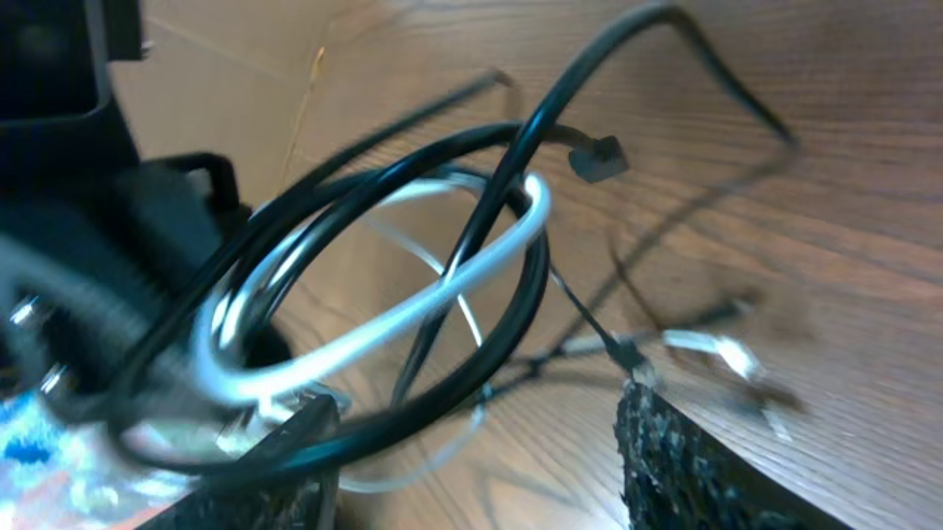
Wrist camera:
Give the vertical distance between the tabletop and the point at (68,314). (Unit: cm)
29.2 cm
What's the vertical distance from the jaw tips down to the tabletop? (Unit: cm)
22.8 cm
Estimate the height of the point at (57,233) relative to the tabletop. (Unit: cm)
29.7 cm
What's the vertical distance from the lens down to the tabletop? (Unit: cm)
29.6 cm
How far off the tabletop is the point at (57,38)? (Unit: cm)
30.6 cm
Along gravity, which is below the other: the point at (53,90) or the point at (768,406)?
The point at (768,406)
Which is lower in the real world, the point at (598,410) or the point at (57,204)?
The point at (598,410)
